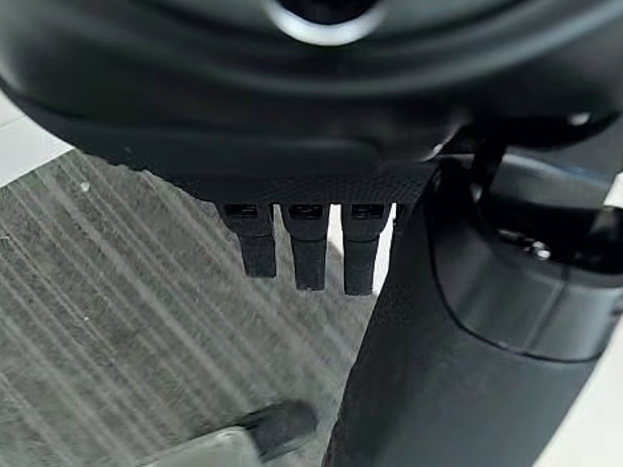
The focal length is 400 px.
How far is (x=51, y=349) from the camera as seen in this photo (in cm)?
54.7

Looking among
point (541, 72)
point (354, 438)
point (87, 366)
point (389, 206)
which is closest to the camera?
point (541, 72)

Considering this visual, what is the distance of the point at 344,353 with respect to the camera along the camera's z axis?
1.887ft

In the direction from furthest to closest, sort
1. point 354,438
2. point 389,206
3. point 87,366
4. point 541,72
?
1. point 87,366
2. point 389,206
3. point 354,438
4. point 541,72

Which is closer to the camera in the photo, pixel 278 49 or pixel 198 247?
pixel 278 49

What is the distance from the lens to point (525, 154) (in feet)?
0.174

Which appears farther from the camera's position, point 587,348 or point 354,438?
point 354,438

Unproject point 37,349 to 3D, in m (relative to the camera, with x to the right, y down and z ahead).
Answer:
(-0.359, 0.155, 0.546)

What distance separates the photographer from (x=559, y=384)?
0.181ft

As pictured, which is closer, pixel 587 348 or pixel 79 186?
pixel 587 348

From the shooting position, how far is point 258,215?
0.123 meters

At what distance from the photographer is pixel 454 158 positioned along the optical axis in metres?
0.065

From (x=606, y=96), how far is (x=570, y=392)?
4.3cm

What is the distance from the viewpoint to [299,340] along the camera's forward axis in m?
0.573

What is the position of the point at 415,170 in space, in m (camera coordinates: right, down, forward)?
(0.019, -0.011, 0.074)

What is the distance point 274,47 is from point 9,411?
661 mm

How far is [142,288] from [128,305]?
3.0 centimetres

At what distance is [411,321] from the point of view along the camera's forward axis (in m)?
0.064

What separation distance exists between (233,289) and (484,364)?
549mm

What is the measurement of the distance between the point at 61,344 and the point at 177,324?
0.482 feet

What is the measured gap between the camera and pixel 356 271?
0.160 metres

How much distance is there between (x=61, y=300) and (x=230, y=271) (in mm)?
222

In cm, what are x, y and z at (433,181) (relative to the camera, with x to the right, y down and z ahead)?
(2.0, -0.9, 6.5)
